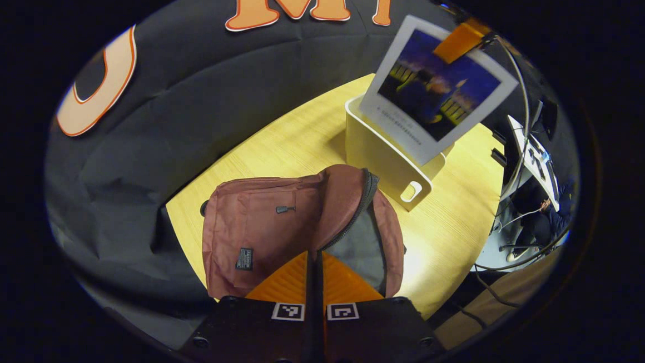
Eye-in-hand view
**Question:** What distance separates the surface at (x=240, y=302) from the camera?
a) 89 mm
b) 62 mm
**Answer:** b

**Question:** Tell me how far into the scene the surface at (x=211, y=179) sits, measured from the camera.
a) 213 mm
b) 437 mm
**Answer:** b

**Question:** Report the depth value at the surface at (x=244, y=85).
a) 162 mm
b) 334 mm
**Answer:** b

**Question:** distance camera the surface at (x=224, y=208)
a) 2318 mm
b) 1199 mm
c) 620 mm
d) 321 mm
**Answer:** d

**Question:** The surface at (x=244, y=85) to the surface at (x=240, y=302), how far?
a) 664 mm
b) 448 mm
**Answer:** b

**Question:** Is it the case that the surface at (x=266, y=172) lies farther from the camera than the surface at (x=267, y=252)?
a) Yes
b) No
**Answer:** a

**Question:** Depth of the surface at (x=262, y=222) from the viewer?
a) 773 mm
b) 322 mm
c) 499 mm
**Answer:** b

